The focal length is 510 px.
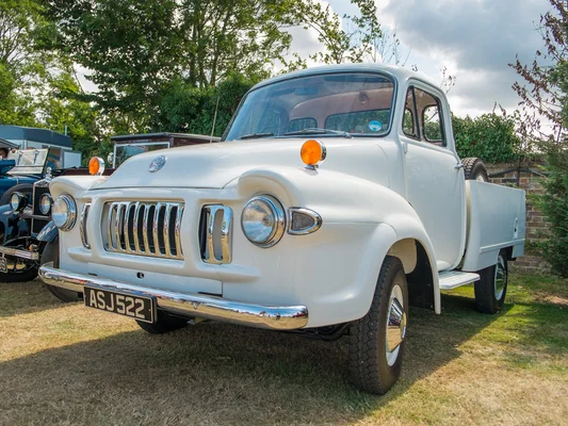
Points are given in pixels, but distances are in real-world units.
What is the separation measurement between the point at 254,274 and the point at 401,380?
145cm

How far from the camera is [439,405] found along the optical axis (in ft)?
9.29

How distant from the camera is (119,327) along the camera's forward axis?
4253 mm

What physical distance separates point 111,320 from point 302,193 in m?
2.91

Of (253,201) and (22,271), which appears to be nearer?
(253,201)

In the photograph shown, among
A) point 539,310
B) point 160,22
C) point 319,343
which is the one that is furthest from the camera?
point 160,22

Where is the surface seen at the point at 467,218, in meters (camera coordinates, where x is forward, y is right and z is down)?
(4.45, 1.59, 0.05)

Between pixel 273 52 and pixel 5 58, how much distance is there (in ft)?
56.3

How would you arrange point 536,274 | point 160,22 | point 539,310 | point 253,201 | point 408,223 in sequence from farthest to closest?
point 160,22
point 536,274
point 539,310
point 408,223
point 253,201

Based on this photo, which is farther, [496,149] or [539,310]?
[496,149]

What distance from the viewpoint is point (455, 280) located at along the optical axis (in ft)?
12.2

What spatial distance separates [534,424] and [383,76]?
2.34 meters

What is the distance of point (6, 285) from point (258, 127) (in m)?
4.14

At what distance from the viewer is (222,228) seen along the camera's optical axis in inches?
94.2

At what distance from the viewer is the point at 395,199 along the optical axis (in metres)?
2.97

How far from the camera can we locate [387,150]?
3.32 metres

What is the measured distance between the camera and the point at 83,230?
9.88 feet

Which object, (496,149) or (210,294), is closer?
(210,294)

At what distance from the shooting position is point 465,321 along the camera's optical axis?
490cm

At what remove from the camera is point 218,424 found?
2.48 m

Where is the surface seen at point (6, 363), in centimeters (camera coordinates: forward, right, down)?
(333, -185, 101)

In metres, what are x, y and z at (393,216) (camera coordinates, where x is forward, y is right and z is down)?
(2.80, 0.60, 0.02)

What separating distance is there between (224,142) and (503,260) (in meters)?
3.48
